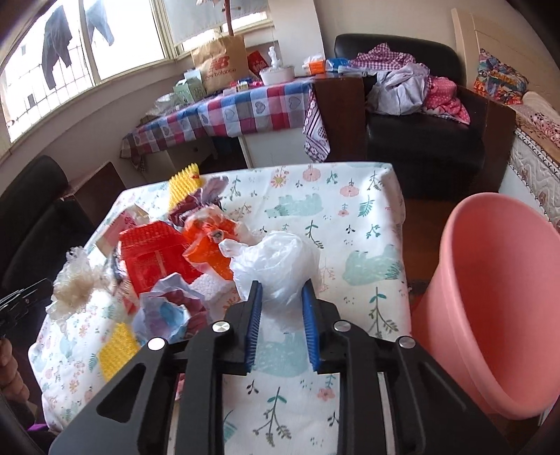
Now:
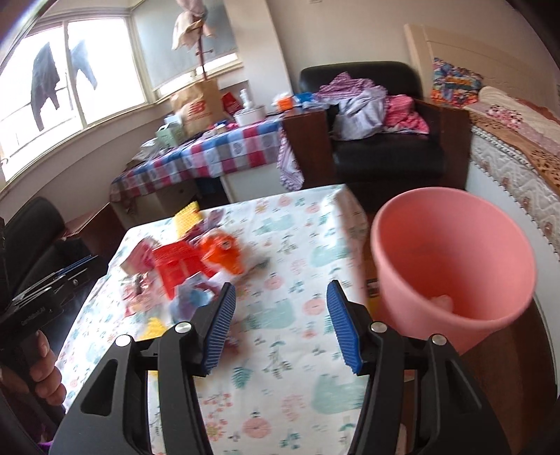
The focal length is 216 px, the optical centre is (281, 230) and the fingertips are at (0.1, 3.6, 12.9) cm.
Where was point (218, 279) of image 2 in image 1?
[205, 284]
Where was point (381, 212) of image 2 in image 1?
[452, 220]
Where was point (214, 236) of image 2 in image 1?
[203, 221]
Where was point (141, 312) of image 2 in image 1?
[113, 306]
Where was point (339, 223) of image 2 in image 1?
[387, 219]
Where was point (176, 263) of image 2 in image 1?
[150, 255]
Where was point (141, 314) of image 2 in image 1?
[113, 309]
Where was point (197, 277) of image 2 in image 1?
[174, 279]
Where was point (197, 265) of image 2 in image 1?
[178, 260]
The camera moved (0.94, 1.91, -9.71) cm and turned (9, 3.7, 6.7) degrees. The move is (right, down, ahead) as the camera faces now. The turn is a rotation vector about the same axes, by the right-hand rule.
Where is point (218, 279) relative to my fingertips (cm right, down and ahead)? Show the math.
Same point in image 1: (205, 284)
Lens distortion: small
Corrected for the turn = (205, 284) rotated by (-9, -3.7, -6.7) degrees = (194, 334)
Shift in y = 334 - 279 = 55 px
Pixels from centre = 334 - 230 = 104 px
Depth = (focal length × move down - pixels from centre × move ahead) / shift = (216 × 1.91 - 104 × (-9.71)) / 55 = (412.56 - (-1009.84)) / 55 = 1422.4 / 55 = 25.9 cm
Right of the camera ≈ -7.8 cm
Down from the camera ≈ 6.0 cm
From the fingertips = (right, down, depth) - fingertips = (-7.8, 6.0, 25.9) - (0.1, 3.6, 12.9) = (-7.9, 2.4, 13.0) cm
If I closed now, would that point be between the fingertips? no
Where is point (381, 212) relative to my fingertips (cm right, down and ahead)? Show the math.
Same point in image 1: (452, 220)
Lens distortion: too large to triangulate
Depth ≈ 23.9 cm
Right of the camera ≈ 12.0 cm
Down from the camera ≈ -2.1 cm
From the fingertips = (right, down, depth) - fingertips = (12.0, -2.1, 23.9) - (0.1, 3.6, 12.9) = (11.9, -5.7, 11.0) cm
If I closed now, would that point be between the fingertips? no
